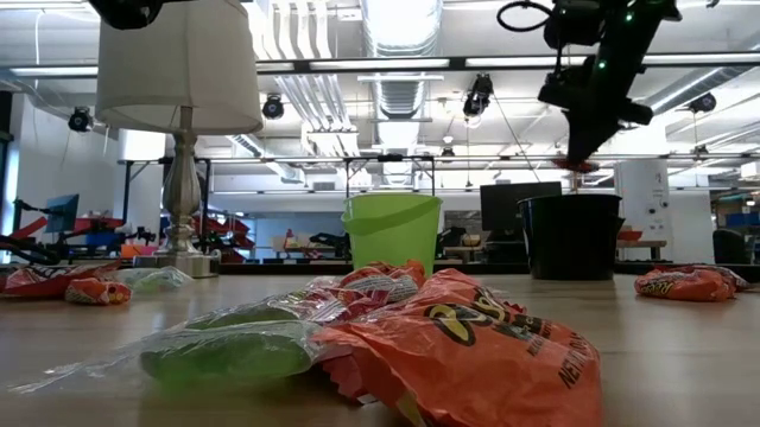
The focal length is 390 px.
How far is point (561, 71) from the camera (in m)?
0.55
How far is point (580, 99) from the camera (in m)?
0.48
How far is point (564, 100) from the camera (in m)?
0.48
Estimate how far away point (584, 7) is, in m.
0.52
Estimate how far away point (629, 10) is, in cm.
47.9
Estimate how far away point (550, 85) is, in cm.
49.9
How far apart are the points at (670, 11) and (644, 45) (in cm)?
4.2
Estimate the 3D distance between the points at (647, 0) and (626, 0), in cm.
3.9
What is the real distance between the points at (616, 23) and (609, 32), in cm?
1.2
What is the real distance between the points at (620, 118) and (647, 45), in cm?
12.9
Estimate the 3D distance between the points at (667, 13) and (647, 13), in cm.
2.1
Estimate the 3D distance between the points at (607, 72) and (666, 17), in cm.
8.7
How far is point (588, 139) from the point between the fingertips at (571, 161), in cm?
4.6
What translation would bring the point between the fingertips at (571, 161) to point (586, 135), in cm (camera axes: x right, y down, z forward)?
-0.1, -3.0, -4.2
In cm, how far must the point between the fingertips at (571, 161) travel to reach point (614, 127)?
7.0
